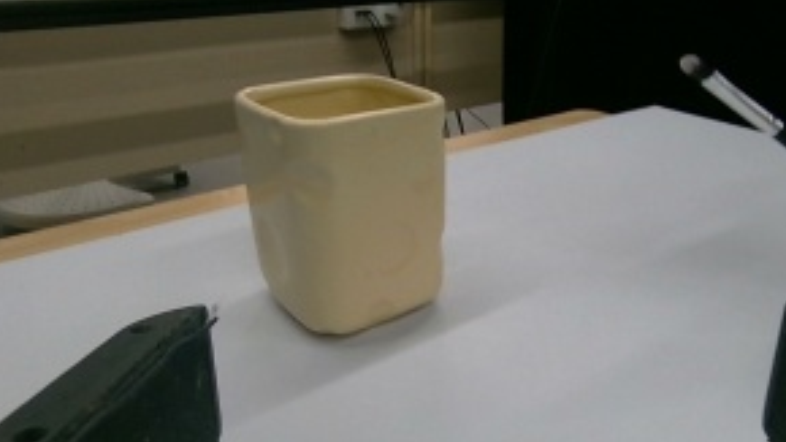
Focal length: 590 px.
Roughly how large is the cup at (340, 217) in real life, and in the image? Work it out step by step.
Real size ~ 13.6 cm
Endpoints: (340, 77), (340, 332)
Size in the image = 332 - 77 = 255 px
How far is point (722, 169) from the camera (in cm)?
51.2
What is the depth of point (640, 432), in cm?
24.0
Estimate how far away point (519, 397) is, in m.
0.259
